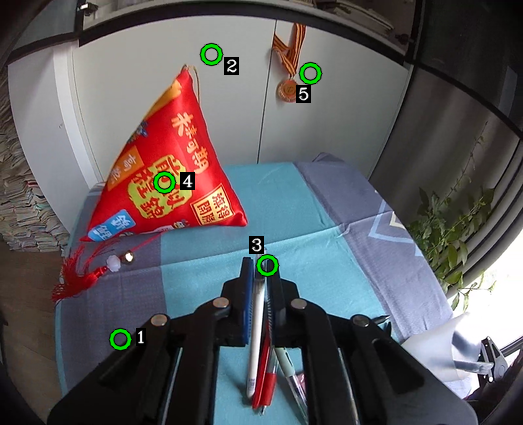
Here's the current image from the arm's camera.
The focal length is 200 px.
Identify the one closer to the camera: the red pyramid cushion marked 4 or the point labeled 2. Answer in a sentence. Between the red pyramid cushion marked 4 and the point labeled 2, the one more in the foreground is the red pyramid cushion marked 4.
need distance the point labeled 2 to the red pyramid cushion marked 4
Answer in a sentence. Measured point to point, the point labeled 2 and the red pyramid cushion marked 4 are 37.5 cm apart.
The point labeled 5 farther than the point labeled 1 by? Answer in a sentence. Along the depth axis, the point labeled 5 lies beyond the point labeled 1 by 28.9 cm.
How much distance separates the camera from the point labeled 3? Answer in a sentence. The range from the camera to the point labeled 3 is 12.1 cm.
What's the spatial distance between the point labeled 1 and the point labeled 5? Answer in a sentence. The point labeled 1 and the point labeled 5 are 65.2 cm apart.
